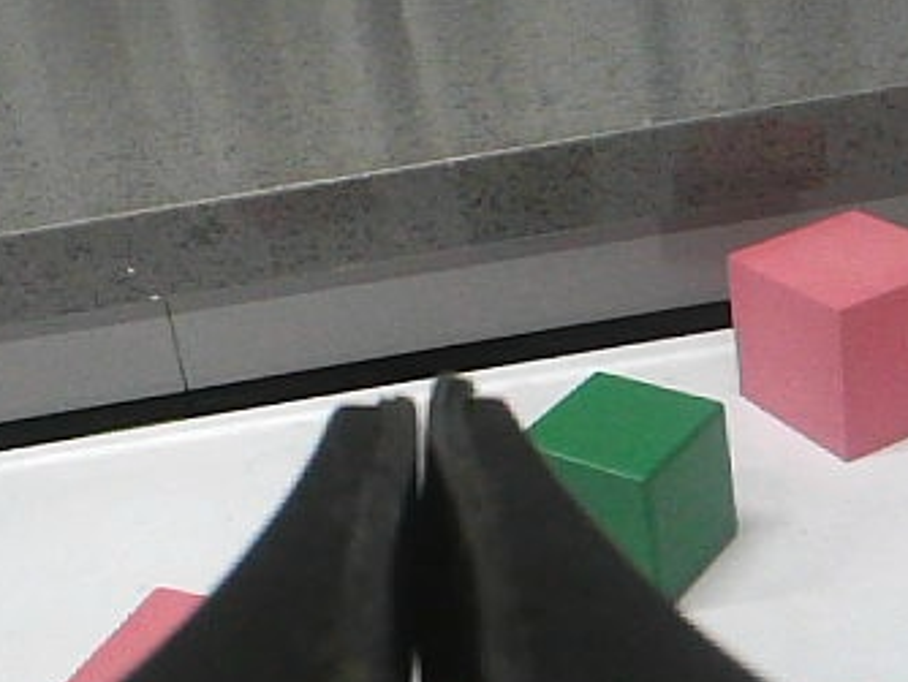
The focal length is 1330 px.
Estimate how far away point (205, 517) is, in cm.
49.8
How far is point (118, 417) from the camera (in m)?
0.578
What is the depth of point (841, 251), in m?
0.483
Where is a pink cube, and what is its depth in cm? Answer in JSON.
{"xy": [854, 308], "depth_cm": 44.7}
